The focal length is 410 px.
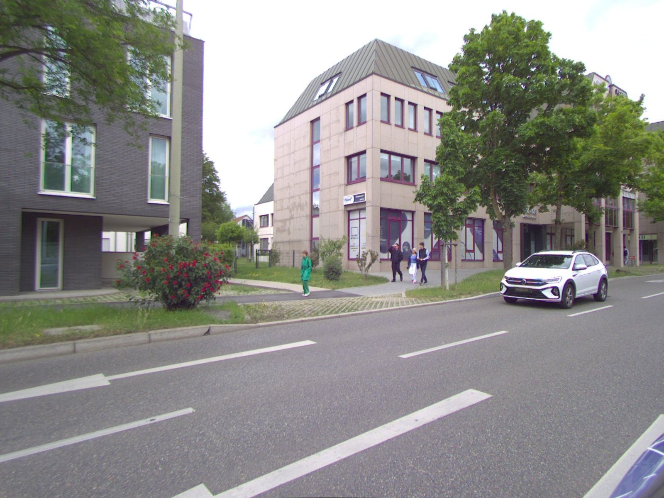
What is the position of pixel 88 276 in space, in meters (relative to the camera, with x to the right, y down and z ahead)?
(-9.70, 1.05, 16.39)

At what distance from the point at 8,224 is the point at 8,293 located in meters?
2.22

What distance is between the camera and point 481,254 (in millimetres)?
29945

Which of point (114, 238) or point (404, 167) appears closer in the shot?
point (404, 167)

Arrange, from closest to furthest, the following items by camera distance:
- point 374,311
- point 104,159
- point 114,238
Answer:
point 374,311 < point 104,159 < point 114,238

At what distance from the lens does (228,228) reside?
32867 mm

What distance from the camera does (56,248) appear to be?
52.6ft

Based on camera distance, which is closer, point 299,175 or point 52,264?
point 52,264

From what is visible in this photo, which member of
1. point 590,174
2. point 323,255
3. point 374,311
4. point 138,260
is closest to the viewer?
point 138,260

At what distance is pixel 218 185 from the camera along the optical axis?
191 feet

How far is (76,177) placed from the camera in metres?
15.2

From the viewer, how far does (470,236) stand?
1152 inches

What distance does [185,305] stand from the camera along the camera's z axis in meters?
8.84

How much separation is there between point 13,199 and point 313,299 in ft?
35.2

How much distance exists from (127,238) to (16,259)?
26444mm

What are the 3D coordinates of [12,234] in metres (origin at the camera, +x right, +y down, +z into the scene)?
(-10.80, -0.46, 13.88)

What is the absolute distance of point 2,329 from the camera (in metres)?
6.08

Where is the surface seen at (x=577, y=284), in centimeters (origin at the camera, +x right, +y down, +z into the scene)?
(659, 93, 1112)

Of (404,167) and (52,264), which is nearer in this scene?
(52,264)

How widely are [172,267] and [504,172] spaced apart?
48.1 ft

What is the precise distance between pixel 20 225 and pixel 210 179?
4400 cm

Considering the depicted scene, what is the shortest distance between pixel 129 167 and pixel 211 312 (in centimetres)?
1041

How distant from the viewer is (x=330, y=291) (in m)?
15.4
